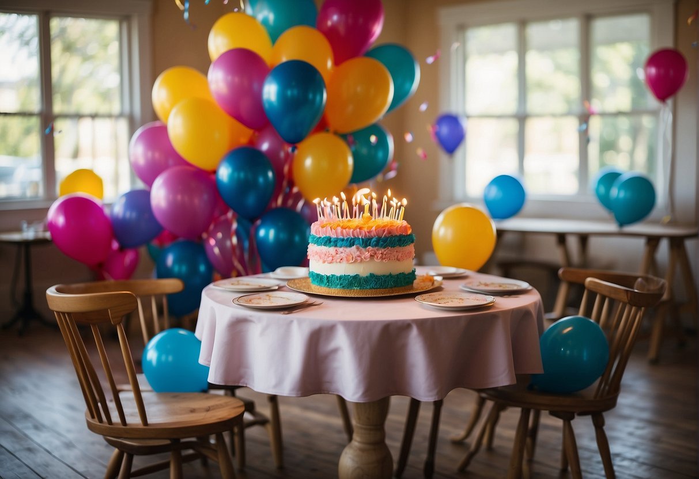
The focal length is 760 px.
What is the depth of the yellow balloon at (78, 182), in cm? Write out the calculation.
Endpoints: (59, 184), (103, 188)
True size ≈ 27.7 cm
Size in pixels = √((103 − 59)² + (188 − 184)²) = 44 px
Distance from the camera = focal length × true size ÷ size in pixels = 760 × 27.7 ÷ 44 = 478.5 cm
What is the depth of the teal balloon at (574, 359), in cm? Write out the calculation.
Endpoints: (540, 353), (609, 353)
True size ≈ 22.3 cm
Size in pixels = 609 − 540 = 69 px
Distance from the camera = focal length × true size ÷ size in pixels = 760 × 22.3 ÷ 69 = 245.6 cm
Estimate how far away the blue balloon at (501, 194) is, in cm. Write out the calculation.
Endpoints: (504, 174), (504, 219)
True size ≈ 30.9 cm
Size in pixels = 219 − 174 = 45 px
Distance from the camera = focal length × true size ÷ size in pixels = 760 × 30.9 ÷ 45 = 521.9 cm
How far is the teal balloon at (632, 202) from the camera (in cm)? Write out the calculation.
Endpoints: (631, 172), (631, 224)
True size ≈ 32.7 cm
Size in pixels = 224 − 172 = 52 px
Distance from the camera = focal length × true size ÷ size in pixels = 760 × 32.7 ÷ 52 = 477.9 cm
